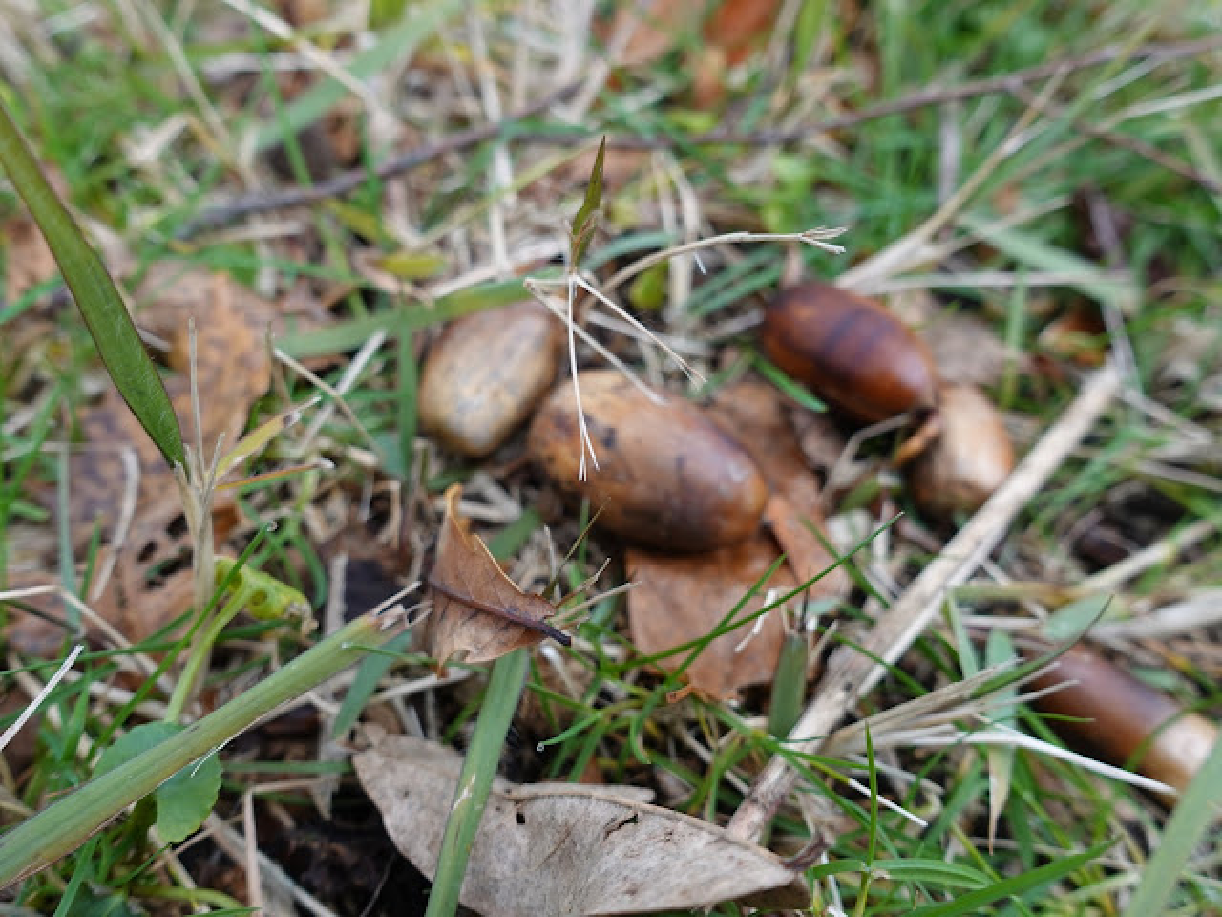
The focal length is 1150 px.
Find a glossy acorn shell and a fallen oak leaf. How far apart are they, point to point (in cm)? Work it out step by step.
Glossy acorn shell: at (650, 465), depth ~ 12.9 cm
Fallen oak leaf: at (478, 598), depth ~ 11.2 cm
Difference across the image ~ 2.1 cm
Depth difference = 12.9 - 11.2 = 1.7 cm
Straight-line distance = sqrt(difference across the image**2 + depth difference**2) = sqrt(2.1**2 + 1.7**2) = 2.7 cm
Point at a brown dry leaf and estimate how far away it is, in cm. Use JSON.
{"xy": [155, 491], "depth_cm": 13.9}
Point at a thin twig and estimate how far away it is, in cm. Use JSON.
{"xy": [715, 136], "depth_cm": 17.2}
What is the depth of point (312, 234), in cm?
16.7
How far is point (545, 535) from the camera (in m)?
0.138
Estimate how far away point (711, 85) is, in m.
0.188
